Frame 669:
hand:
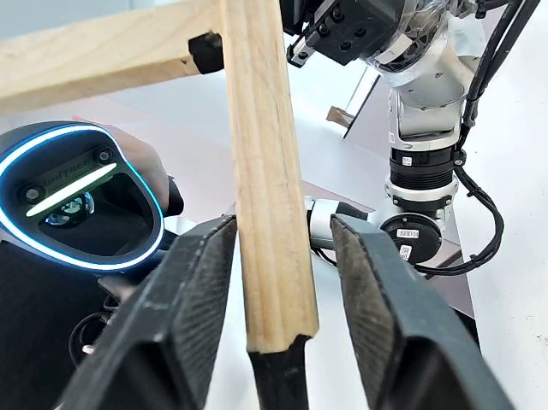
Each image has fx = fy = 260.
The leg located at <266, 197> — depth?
9.0 centimetres
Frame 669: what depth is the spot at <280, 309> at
8.2 centimetres
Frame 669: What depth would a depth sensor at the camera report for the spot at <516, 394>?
22.4 centimetres
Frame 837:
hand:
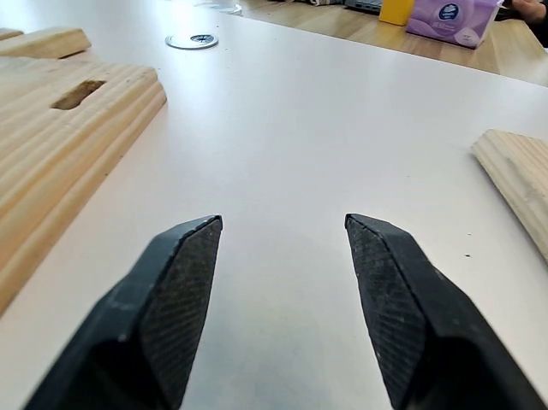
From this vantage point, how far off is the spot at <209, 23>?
37.0 centimetres
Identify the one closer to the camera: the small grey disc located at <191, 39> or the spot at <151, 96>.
the spot at <151, 96>
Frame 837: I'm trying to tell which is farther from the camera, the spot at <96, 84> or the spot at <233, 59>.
the spot at <233, 59>
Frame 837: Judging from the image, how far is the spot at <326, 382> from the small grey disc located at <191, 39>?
37.1 centimetres
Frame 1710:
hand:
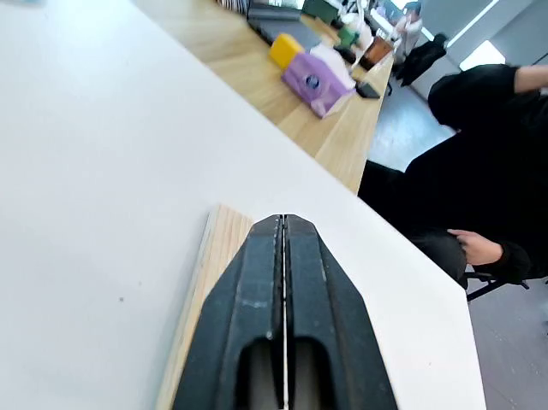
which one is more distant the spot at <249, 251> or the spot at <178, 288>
the spot at <178, 288>
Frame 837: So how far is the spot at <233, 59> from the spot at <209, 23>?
14.5 centimetres
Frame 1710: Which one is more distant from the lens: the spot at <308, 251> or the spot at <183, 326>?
the spot at <183, 326>
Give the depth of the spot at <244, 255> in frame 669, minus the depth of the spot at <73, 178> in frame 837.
-4.6 centimetres
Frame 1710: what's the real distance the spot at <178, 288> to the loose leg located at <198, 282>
1.6 centimetres
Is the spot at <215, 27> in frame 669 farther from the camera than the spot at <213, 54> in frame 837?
no
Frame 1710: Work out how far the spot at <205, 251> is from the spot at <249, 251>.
14.4 centimetres
